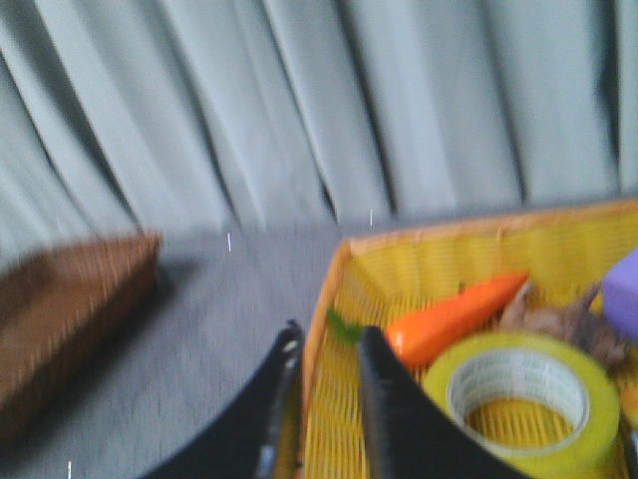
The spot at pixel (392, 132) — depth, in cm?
That's 61.3 centimeters.
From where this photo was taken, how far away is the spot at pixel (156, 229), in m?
Somewhere near 0.793 meters.
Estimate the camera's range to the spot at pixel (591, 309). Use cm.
Around 37.0 centimeters.
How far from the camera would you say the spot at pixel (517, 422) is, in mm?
I'd estimate 345 millimeters.
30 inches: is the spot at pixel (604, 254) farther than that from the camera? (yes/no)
No.
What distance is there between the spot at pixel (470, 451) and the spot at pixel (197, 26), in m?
That's roughly 0.595 meters.
